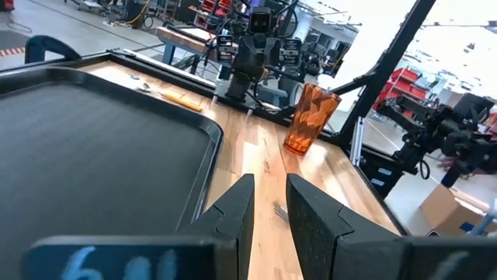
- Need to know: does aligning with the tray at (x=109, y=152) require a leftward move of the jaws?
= yep
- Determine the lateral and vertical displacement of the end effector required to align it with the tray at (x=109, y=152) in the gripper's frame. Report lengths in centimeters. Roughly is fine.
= left 21, down 8
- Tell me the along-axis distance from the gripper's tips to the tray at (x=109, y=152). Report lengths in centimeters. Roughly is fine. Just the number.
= 23
